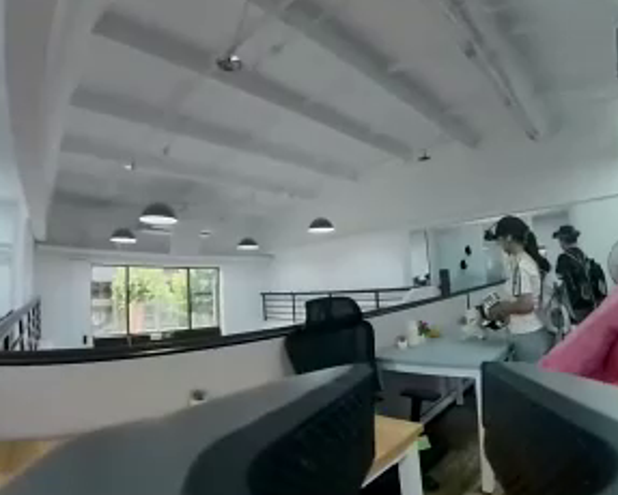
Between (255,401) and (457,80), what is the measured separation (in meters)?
4.448

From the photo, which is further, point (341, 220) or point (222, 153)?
point (341, 220)

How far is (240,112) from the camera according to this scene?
4.690m

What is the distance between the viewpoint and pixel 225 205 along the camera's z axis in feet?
25.359

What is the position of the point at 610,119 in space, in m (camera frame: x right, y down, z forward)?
(4.735, -2.092, 3.454)

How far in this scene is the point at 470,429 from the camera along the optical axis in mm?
2213

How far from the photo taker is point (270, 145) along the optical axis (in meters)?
5.709

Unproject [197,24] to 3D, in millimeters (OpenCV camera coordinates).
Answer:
(-1279, -2166, 2993)

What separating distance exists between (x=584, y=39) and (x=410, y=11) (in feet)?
6.432

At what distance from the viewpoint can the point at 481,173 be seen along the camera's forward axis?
17.185ft

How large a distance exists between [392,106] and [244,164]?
304.7cm

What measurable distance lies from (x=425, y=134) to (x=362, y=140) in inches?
45.00

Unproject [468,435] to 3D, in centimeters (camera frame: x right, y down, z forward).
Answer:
(109.8, 149.2, 211.7)

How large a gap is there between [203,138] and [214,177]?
1.340 metres

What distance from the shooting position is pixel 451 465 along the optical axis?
180.5cm

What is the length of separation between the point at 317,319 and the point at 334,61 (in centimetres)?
314.7

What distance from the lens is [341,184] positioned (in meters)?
7.281

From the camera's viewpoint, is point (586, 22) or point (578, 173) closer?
point (586, 22)

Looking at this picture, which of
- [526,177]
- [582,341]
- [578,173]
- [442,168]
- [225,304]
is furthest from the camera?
[225,304]

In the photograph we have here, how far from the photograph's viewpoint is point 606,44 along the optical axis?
6.772ft

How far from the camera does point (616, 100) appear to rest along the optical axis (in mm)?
2930

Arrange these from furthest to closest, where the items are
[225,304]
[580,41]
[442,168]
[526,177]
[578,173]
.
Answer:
[225,304] > [442,168] > [526,177] > [578,173] > [580,41]

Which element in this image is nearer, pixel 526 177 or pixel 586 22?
pixel 586 22
